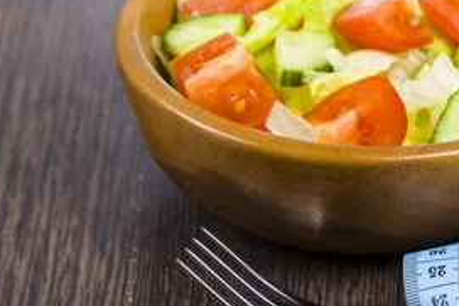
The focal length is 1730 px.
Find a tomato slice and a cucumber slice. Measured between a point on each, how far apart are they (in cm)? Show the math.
Tomato slice: pixel (225, 81), depth ≈ 56.7 cm
Cucumber slice: pixel (201, 31), depth ≈ 60.0 cm
Difference across the image ≈ 2.3 cm
Depth difference = 60.0 - 56.7 = 3.3 cm
Total distance = √(difference across the image² + depth difference²) = √(2.3² + 3.3²) = 4.0 cm
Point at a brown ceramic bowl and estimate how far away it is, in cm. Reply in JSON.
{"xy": [345, 173], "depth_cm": 53.4}
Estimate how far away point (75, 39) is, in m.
0.700
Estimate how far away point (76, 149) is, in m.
0.633
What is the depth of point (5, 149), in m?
0.628
